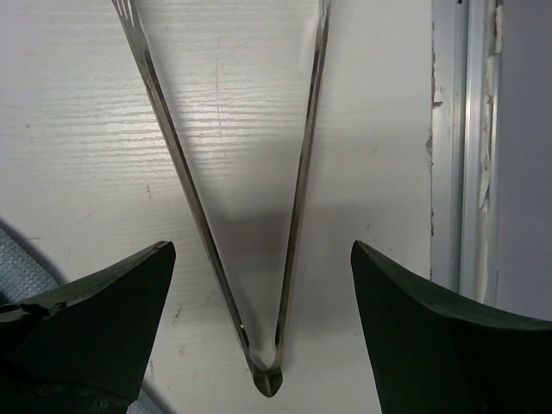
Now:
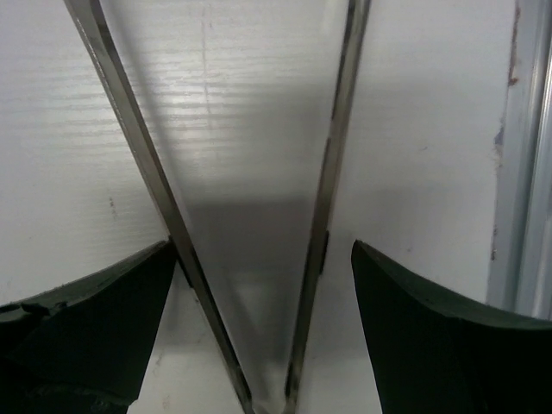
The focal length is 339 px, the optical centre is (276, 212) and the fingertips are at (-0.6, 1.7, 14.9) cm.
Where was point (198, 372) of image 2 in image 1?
[209, 324]
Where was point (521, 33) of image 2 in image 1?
[438, 70]
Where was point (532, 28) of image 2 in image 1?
[450, 66]
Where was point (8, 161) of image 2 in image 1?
[77, 159]
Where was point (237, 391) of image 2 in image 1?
[241, 341]
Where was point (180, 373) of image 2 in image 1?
[194, 325]
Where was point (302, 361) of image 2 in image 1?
[287, 317]
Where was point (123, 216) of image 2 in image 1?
[157, 199]
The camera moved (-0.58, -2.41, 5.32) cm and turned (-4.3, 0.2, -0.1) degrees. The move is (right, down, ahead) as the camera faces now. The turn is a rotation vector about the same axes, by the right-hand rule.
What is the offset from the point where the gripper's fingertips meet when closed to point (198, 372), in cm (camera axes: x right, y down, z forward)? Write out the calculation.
Same point in image 1: (209, 324)
Lens distortion: small
With the camera's turn undone = (209, 324) rotated by (4.3, -0.2, 0.1) degrees = (209, 296)
Parallax in y = 296 − 372 = -76 px
Pixels from centre = 296 − 212 = 84 px
Depth = (focal length × move down − pixels from centre × move ahead) ÷ parallax = (339 × (-2.41) − 84 × 5.32) ÷ (-76) = (-816.99 − 446.88) ÷ (-76) = -1263.87 ÷ (-76) = 16.6 cm
Right of the camera = (x − centre x) × depth ÷ focal length = (198 − 276) × 16.6 ÷ 339 = -3.8 cm
Down from the camera = (y − centre y) × depth ÷ focal length = (372 − 212) × 16.6 ÷ 339 = 7.8 cm
Offset = (right, down, depth) − fingertips = (-3.8, 7.8, 16.6) − (-0.6, 1.7, 14.9) = (-3.2, 6.1, 1.7) cm
Would closing now pinch that exact spot? no
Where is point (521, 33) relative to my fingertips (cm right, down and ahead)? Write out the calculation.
Same point in image 1: (438, 70)
Lens distortion: small
With the camera's turn undone = (438, 70) rotated by (4.3, -0.2, 0.1) degrees = (443, 40)
Parallax in x = 443 − 521 = -78 px
Pixels from centre = 443 − 276 = 167 px
Depth = (focal length × move right − pixels from centre × move ahead) ÷ parallax = (339 × (-0.58) − 167 × 5.32) ÷ (-78) = (-196.62 − 888.44) ÷ (-78) = -1085.06 ÷ (-78) = 13.9 cm
Right of the camera ≈ 10.2 cm
Down from the camera ≈ -7.5 cm
Offset = (right, down, depth) − fingertips = (10.2, -7.5, 13.9) − (-0.6, 1.7, 14.9) = (10.8, -9.2, -1.0) cm
Would closing now pinch that exact spot? no
